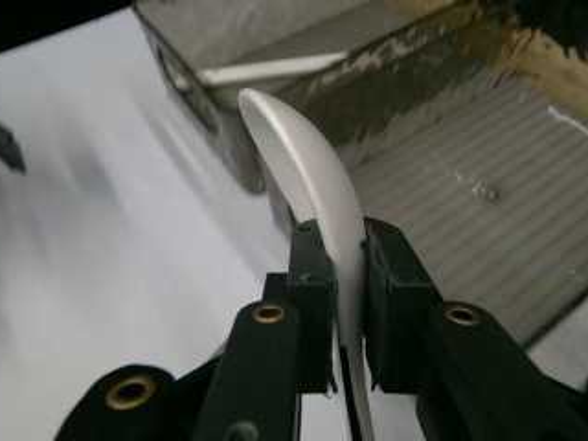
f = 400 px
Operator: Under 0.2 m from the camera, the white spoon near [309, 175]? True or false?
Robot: true
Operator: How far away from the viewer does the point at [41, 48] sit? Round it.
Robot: The point at [41, 48] lies at roughly 0.41 m from the camera.
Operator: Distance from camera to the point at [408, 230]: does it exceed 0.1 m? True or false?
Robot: true
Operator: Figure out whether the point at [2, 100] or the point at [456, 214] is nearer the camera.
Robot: From the camera's viewpoint, the closer of the point at [456, 214] and the point at [2, 100] is the point at [456, 214].
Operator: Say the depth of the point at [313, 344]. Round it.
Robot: From the look of it, the point at [313, 344] is 0.07 m from the camera.
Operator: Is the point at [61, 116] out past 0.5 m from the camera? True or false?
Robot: false
